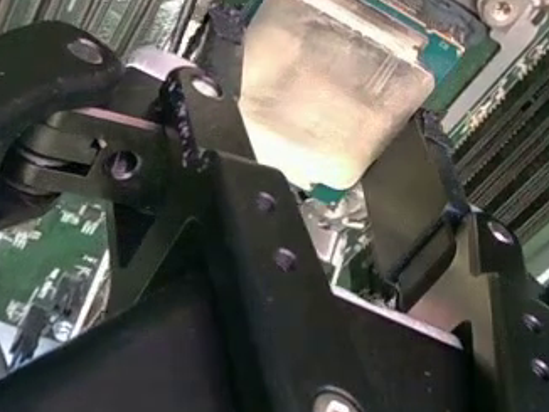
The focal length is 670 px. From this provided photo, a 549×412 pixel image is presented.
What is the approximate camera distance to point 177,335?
0.072 metres

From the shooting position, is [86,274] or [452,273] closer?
[452,273]

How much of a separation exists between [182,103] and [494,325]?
0.187ft

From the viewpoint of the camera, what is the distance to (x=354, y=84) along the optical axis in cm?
14.3

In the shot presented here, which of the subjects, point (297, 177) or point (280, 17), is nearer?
point (280, 17)

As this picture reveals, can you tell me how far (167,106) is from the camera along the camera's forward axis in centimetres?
11.0

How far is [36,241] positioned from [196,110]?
0.400ft

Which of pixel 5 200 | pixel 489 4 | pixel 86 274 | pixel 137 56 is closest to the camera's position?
pixel 5 200

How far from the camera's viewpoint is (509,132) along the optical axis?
6.94 inches

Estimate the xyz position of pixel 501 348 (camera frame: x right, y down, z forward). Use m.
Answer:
(0.029, 0.018, 0.088)

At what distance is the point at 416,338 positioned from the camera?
3.59 inches

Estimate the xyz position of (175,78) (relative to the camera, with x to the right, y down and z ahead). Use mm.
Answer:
(-17, -22, 113)

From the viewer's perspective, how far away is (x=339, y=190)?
6.43 inches

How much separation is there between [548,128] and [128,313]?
0.449 feet

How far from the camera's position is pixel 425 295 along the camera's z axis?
119mm

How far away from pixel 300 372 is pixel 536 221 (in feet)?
0.492

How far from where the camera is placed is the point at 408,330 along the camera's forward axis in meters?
0.092

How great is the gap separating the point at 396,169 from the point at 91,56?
7.1cm

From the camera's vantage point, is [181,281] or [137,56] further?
[137,56]

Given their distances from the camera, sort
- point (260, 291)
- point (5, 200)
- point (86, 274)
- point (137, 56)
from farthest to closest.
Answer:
point (86, 274) → point (137, 56) → point (5, 200) → point (260, 291)

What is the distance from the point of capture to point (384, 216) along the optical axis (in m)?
0.143

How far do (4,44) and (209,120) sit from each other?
3.2cm

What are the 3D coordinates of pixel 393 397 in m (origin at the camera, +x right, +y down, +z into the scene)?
(0.014, 0.022, 0.080)
